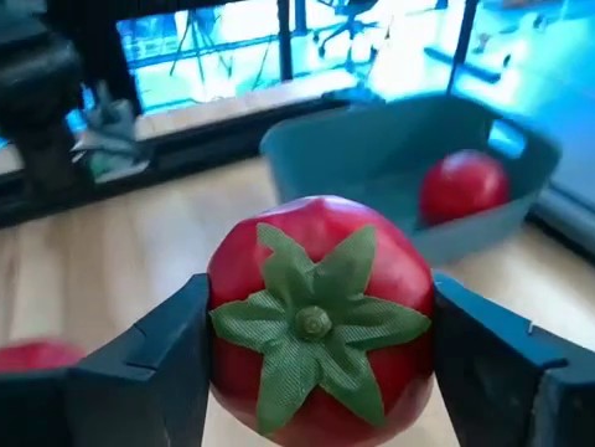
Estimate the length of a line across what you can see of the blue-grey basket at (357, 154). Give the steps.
Physical span ≈ 18.9 cm
Opposite edges: (301, 118), (526, 213)
Apparent span = √((526 − 301)² + (213 − 118)²) = 244 px
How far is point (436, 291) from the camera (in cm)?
9.6
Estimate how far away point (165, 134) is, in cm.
46.0
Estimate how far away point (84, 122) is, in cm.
48.5
